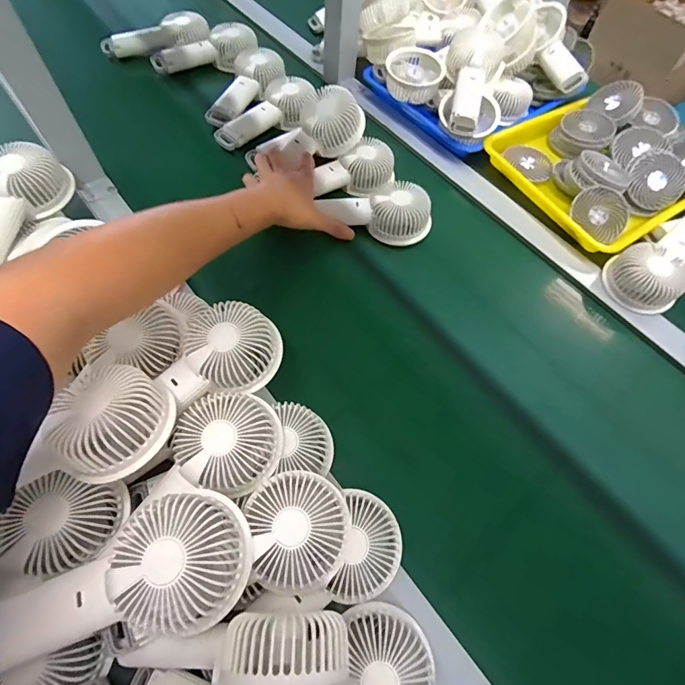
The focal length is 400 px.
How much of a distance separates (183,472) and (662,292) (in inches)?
22.40

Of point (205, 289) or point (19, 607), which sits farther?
point (205, 289)

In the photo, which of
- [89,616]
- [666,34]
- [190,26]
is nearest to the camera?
[89,616]

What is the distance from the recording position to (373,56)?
667mm

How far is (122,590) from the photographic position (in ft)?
0.799

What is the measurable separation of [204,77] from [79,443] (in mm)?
695

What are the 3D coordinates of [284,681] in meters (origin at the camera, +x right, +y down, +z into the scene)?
(-0.033, 0.194, 0.229)

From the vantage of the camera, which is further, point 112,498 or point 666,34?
point 666,34

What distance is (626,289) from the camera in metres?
0.500

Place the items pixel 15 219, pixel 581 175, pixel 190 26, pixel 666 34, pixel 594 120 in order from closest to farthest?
1. pixel 15 219
2. pixel 581 175
3. pixel 594 120
4. pixel 190 26
5. pixel 666 34

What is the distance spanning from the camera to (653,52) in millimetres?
1598

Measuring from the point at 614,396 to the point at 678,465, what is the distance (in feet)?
0.304

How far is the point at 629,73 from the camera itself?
5.514 feet

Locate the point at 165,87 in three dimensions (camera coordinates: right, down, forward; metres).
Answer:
(-0.311, -0.449, 0.703)

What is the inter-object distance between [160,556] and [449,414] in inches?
12.12

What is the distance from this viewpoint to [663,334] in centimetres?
49.8

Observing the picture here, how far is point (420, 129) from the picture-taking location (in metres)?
0.618

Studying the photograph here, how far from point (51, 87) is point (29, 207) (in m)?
0.154

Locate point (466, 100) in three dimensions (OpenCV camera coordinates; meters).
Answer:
(0.181, -0.353, 0.583)

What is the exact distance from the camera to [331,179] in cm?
54.9

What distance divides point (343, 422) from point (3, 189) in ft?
1.438

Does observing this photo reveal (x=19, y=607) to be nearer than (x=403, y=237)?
Yes

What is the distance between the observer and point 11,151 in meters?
0.440
